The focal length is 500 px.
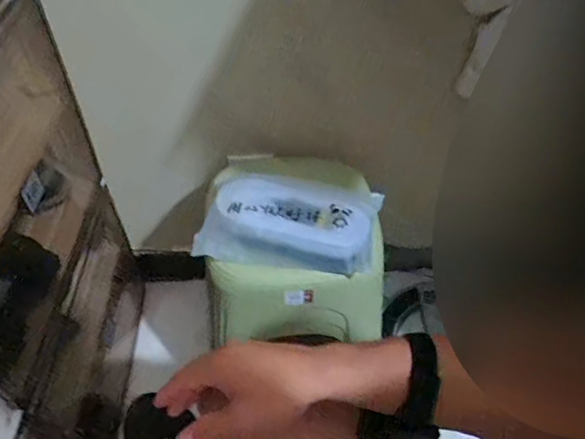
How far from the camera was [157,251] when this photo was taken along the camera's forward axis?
1080 millimetres

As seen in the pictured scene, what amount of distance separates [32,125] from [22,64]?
0.335ft

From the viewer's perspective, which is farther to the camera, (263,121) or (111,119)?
(111,119)

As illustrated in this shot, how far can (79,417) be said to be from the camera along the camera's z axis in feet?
2.713

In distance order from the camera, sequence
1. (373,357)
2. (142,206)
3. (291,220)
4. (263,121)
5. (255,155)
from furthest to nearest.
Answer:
1. (142,206)
2. (255,155)
3. (263,121)
4. (291,220)
5. (373,357)

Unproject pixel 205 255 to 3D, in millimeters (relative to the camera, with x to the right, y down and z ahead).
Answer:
(-120, 50, 686)

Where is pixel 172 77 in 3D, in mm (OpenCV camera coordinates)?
(-191, -226, 794)

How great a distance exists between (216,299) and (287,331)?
12.5 cm

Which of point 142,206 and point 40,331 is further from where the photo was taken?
point 142,206

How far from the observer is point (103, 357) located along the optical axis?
0.931 meters

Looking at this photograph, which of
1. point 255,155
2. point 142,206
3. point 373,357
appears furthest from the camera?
point 142,206

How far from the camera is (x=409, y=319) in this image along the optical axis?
3.497 ft

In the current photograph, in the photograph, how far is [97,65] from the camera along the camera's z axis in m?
0.820

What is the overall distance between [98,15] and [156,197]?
1.223 ft

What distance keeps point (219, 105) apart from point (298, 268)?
0.313 metres

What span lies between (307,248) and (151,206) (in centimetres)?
47.1

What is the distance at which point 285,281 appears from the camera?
688mm

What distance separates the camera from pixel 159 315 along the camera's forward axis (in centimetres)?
109.1

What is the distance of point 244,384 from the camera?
0.408 meters

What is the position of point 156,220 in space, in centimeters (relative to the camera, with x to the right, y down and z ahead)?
(-28.6, 0.2, 105.1)

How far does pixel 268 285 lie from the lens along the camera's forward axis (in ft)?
2.262

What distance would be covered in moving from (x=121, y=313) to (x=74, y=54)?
0.501 meters

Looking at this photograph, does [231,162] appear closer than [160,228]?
Yes
